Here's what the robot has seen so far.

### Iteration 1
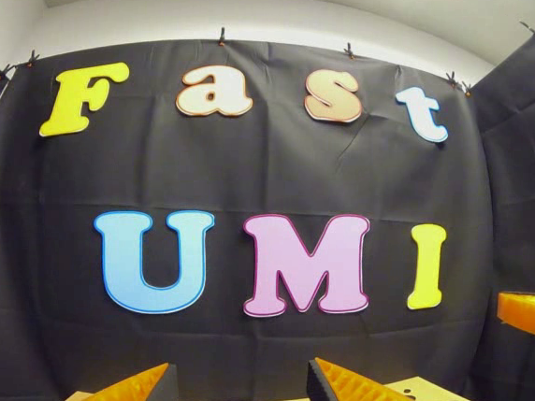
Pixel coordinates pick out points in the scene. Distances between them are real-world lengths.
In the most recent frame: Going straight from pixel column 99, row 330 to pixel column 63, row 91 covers thirty-eight inches.

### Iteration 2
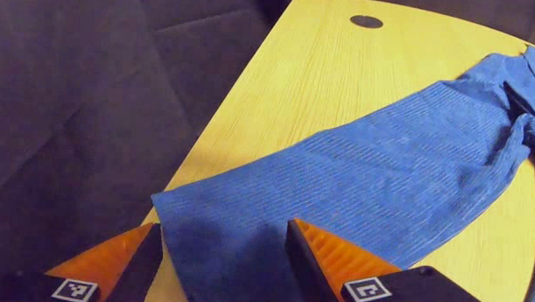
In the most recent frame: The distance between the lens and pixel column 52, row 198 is fifteen inches.

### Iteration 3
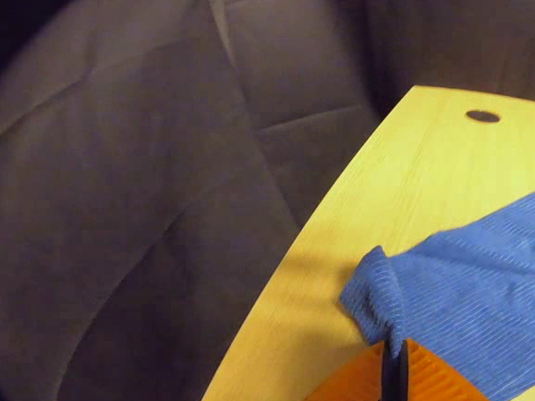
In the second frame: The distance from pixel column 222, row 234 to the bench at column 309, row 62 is nine inches.

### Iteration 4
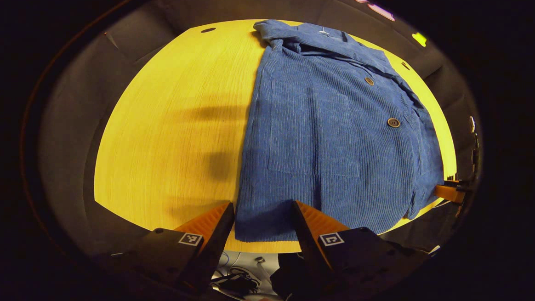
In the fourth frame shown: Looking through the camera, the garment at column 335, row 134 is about seven inches away.
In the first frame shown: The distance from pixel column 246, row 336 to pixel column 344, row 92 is thirty-nine inches.

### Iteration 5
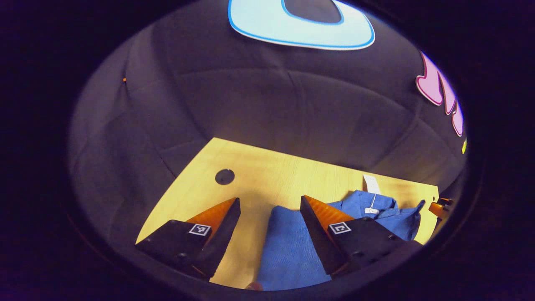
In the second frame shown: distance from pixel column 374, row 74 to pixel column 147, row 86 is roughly nineteen inches
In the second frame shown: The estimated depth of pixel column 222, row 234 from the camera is seven inches.
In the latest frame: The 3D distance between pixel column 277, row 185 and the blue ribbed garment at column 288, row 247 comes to seven inches.
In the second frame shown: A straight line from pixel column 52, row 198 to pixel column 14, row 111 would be seven inches long.
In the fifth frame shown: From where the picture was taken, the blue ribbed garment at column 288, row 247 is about eight inches away.
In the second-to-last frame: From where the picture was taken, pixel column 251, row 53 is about nine inches away.
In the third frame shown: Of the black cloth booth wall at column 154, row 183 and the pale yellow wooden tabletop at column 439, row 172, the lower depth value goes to the pale yellow wooden tabletop.
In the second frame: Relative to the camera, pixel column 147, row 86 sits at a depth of twenty-two inches.
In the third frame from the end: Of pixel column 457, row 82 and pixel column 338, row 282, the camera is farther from pixel column 457, row 82.
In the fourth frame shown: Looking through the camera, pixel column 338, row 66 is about eight inches away.
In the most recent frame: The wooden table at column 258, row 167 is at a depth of sixteen inches.
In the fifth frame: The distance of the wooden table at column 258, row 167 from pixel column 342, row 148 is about ten inches.
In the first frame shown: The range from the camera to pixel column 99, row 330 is twenty-seven inches.
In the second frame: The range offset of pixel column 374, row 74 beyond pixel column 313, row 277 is seven inches.
